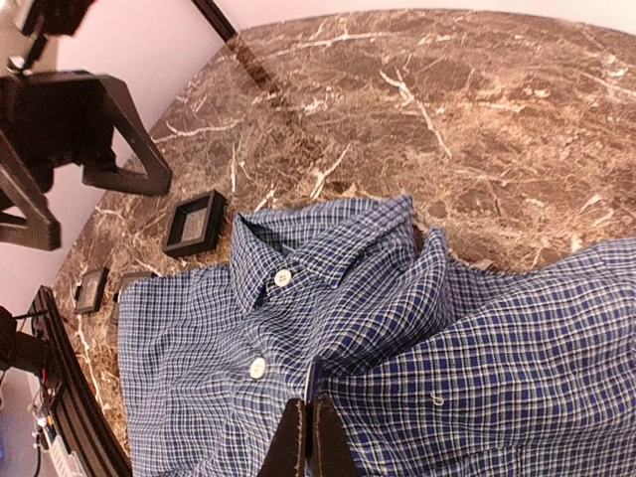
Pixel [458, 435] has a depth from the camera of 0.13 meters.
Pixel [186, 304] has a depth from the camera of 0.31 meters.
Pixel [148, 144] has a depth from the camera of 0.15 meters.
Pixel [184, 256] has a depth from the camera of 0.37 meters.
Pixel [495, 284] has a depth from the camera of 0.19 meters.
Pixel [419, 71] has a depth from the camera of 0.35 meters.
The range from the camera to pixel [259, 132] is 0.42 meters.
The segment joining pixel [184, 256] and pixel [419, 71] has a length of 0.35 meters.
